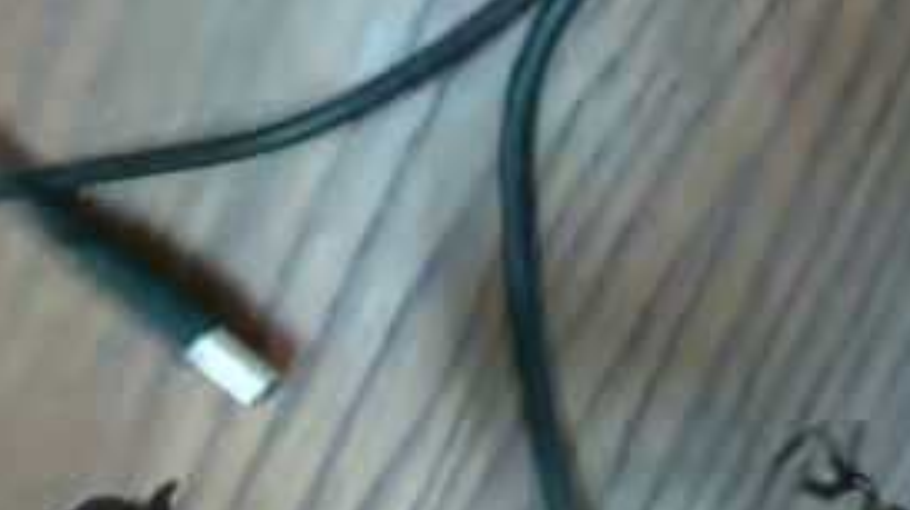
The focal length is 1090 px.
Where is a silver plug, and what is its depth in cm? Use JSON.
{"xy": [231, 368], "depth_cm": 16.6}
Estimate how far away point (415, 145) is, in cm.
17.0
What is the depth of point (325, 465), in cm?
17.7
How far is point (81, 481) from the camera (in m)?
0.185
